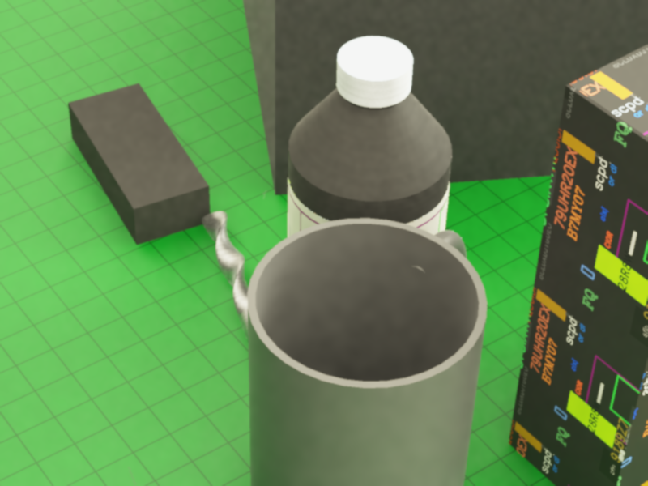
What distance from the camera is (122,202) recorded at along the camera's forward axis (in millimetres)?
746

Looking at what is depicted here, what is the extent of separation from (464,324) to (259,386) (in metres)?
0.09

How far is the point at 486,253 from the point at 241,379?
0.14 meters

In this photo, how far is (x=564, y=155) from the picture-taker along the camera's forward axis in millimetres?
545

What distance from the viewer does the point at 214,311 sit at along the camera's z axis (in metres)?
0.71

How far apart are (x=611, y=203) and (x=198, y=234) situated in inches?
10.70

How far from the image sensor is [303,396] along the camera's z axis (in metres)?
0.55

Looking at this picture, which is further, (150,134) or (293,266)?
(150,134)

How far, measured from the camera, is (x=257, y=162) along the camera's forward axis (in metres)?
0.80

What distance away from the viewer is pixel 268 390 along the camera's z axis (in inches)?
22.20

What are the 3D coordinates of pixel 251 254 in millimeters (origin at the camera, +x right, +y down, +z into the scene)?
(-35, 6, 743)

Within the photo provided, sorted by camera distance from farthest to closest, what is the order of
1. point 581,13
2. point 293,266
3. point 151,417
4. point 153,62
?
point 153,62 → point 581,13 → point 151,417 → point 293,266

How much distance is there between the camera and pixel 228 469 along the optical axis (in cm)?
64.6

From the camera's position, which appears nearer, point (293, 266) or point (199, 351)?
point (293, 266)

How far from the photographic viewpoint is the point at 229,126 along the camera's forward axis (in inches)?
32.12

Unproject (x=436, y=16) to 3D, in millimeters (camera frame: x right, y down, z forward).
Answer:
(52, -106, 714)

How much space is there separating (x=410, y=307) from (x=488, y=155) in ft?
0.58
